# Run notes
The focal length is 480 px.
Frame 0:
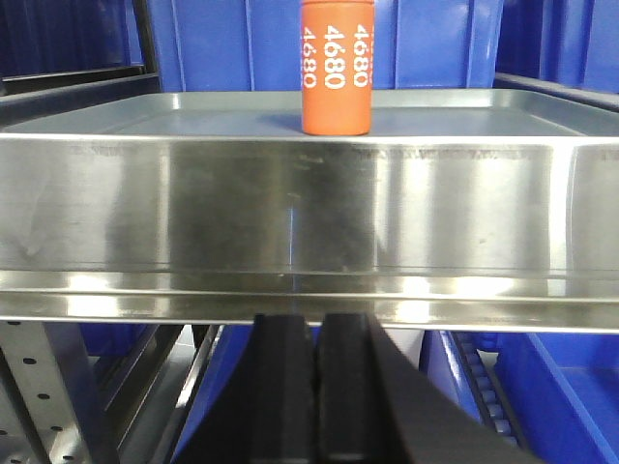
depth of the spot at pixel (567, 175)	8.5 in
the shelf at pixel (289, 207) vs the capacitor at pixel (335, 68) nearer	The shelf
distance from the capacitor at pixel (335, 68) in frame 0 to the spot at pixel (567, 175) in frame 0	5.6 in
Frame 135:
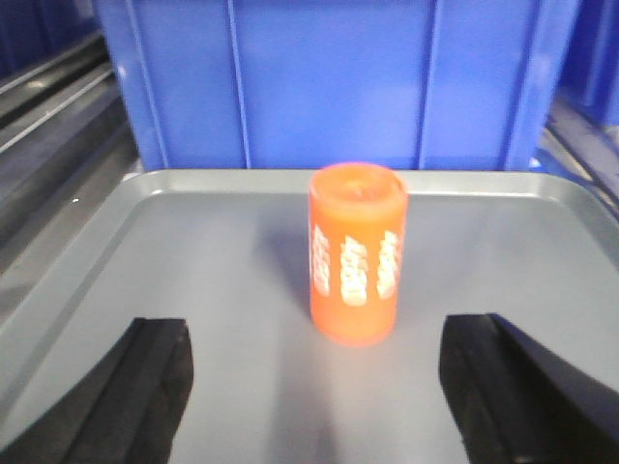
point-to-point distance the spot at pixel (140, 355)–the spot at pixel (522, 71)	13.2 in
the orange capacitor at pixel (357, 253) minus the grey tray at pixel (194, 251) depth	-4.3 in
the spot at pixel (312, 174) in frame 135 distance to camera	15.0 in
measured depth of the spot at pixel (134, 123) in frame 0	15.4 in
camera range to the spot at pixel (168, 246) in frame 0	9.4 in
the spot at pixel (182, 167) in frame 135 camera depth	15.5 in
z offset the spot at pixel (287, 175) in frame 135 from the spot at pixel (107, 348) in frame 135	5.0 in
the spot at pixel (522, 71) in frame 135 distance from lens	13.4 in
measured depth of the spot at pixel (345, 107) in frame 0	11.8 in
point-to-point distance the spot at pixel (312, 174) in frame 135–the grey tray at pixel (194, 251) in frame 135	4.5 in
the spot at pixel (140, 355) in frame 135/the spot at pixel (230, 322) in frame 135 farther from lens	The spot at pixel (230, 322) in frame 135
